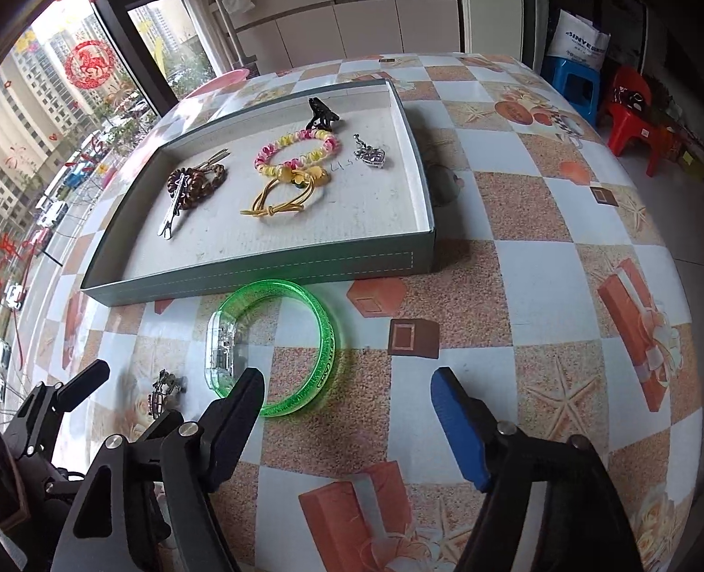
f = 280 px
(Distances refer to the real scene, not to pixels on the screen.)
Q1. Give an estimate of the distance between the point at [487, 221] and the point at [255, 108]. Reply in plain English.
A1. The point at [487, 221] and the point at [255, 108] are 25.5 cm apart.

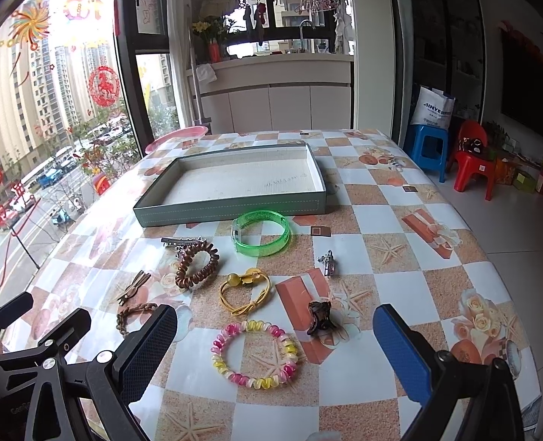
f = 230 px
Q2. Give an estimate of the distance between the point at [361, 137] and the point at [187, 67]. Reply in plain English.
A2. The point at [361, 137] and the point at [187, 67] are 147.8 cm apart.

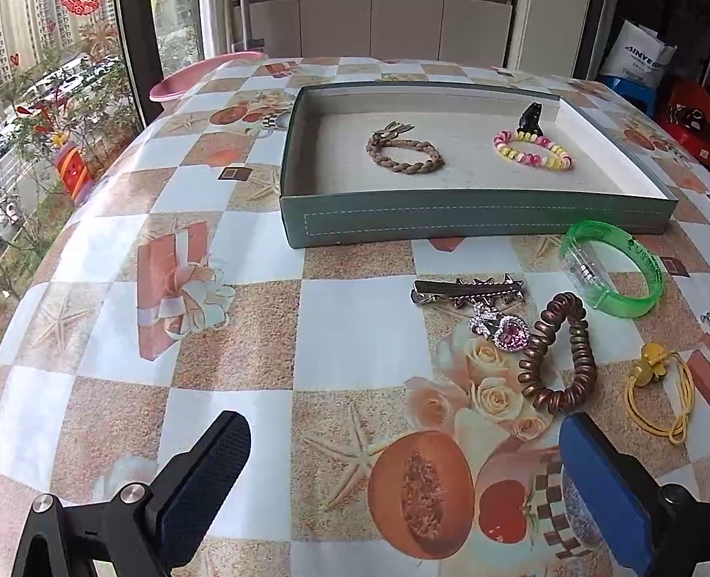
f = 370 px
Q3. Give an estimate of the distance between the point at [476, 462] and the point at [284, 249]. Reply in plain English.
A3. The point at [476, 462] and the point at [284, 249] are 15.6 cm apart.

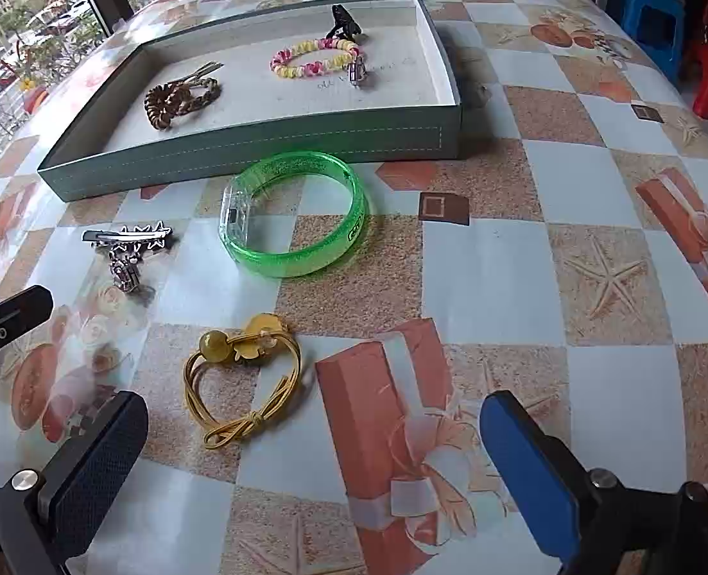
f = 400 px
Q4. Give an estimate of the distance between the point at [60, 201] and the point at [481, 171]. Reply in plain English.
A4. The point at [60, 201] and the point at [481, 171] are 30.4 cm apart.

